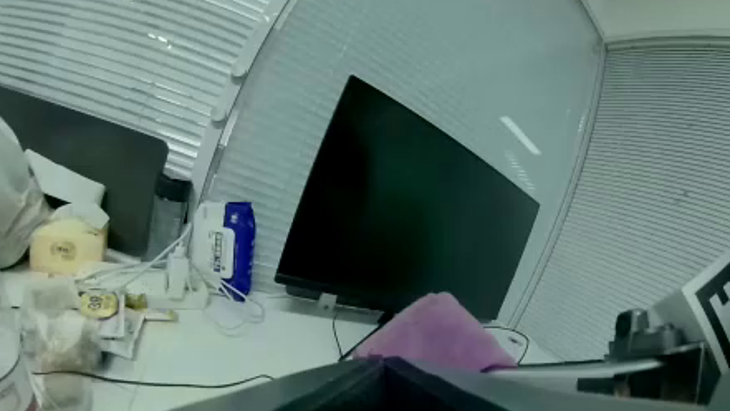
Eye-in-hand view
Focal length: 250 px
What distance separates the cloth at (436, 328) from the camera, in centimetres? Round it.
16 cm.
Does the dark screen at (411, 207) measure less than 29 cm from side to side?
No.
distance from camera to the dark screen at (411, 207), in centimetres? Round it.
47 cm.
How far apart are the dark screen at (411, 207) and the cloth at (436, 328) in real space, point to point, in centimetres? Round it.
34 cm.
